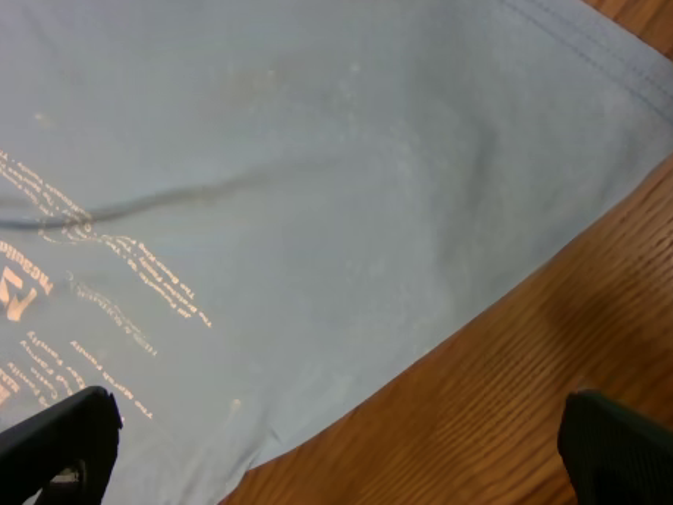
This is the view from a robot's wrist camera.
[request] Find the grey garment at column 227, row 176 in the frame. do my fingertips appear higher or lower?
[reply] lower
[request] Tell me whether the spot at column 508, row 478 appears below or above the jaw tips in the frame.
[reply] below
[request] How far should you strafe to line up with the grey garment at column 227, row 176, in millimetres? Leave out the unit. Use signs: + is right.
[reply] -63
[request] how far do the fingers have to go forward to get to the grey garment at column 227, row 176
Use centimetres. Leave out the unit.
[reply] 18.2
